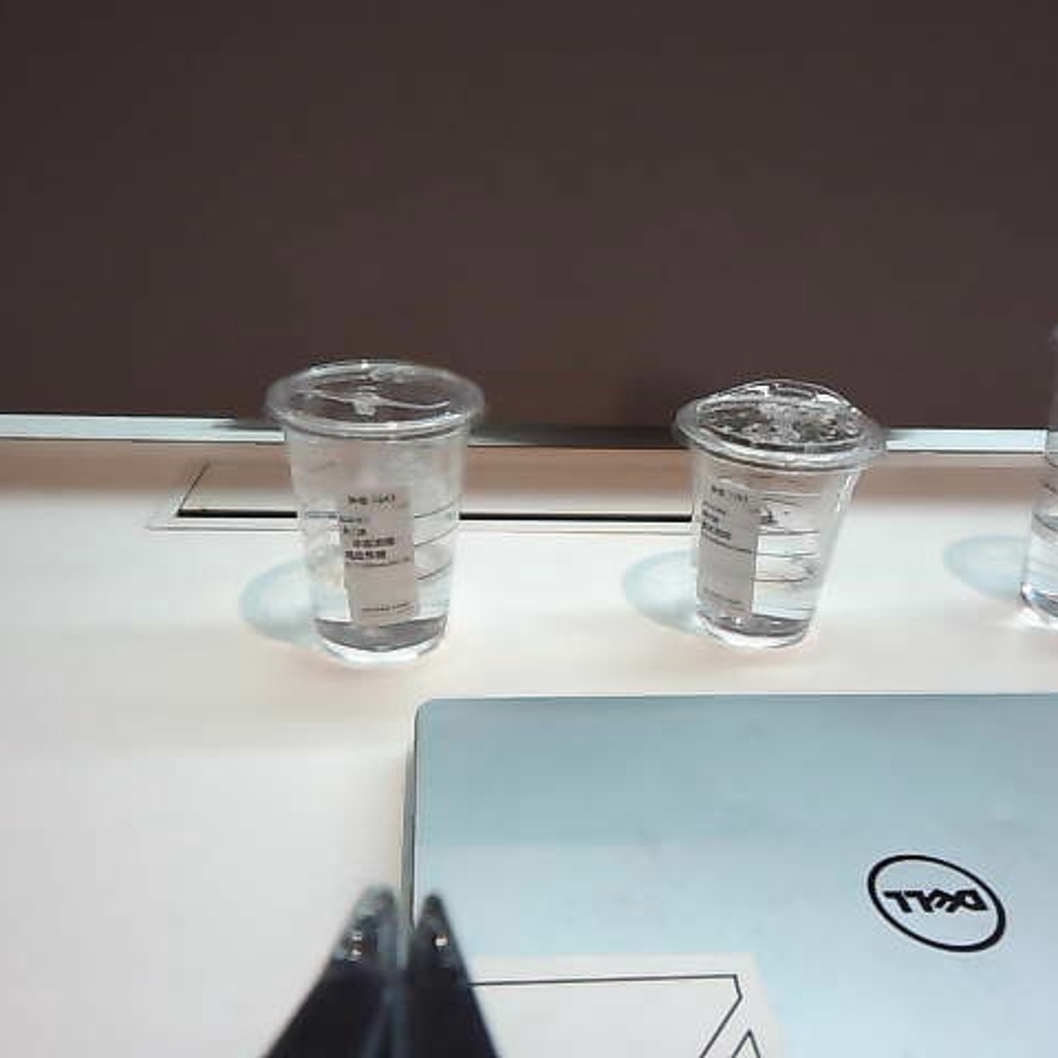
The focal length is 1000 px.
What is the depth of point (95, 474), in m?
0.679
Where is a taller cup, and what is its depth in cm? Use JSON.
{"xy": [375, 428], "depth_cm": 41.4}
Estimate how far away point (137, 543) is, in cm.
58.5
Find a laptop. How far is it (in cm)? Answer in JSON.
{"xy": [937, 876], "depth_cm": 32.7}
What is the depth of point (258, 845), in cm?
35.9
